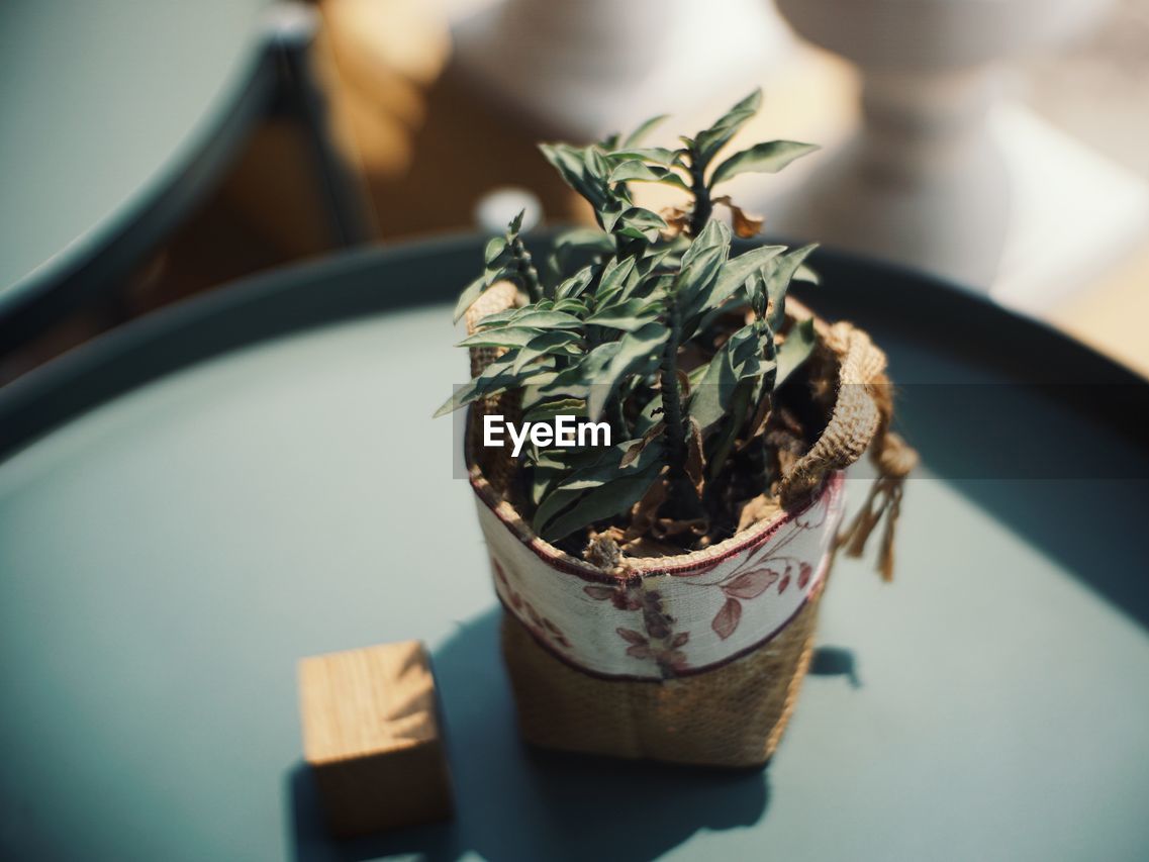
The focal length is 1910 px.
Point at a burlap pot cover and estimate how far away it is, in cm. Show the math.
Position in the image: (683, 608)
Endpoints: (524, 733), (889, 410)
Apparent size = sqrt((889 - 524)**2 + (733 - 410)**2) = 487 px
Physical size ~ 15.7 cm
Distance from the camera = focal length * physical size / apparent size = 1910 * 15.7 / 487 = 61.6 cm
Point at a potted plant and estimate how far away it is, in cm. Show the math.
Position in the image: (664, 460)
Endpoints: (659, 118), (669, 760)
Apparent size = sqrt((669 - 659)**2 + (760 - 118)**2) = 642 px
Physical size ~ 20.5 cm
Distance from the camera = focal length * physical size / apparent size = 1910 * 20.5 / 642 = 61.0 cm
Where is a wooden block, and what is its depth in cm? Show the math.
Position in the image: (374, 737)
Endpoints: (356, 651), (392, 828)
Apparent size = sqrt((392 - 356)**2 + (828 - 651)**2) = 181 px
Physical size ~ 6.0 cm
Distance from the camera = focal length * physical size / apparent size = 1910 * 6.0 / 181 = 63.3 cm
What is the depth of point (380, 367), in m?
0.808
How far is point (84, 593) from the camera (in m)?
0.733
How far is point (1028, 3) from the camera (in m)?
0.894
